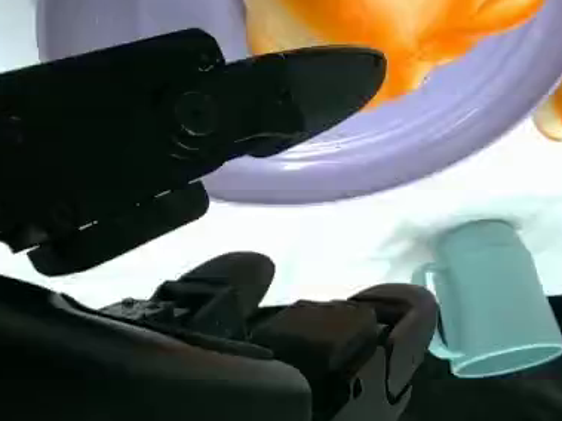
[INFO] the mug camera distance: 14.8 in.
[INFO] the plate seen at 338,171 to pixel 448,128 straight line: 2.3 in.
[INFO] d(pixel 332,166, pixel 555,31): 4.7 in.
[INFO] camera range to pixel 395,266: 17.8 in.
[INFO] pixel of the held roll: Not in this picture.
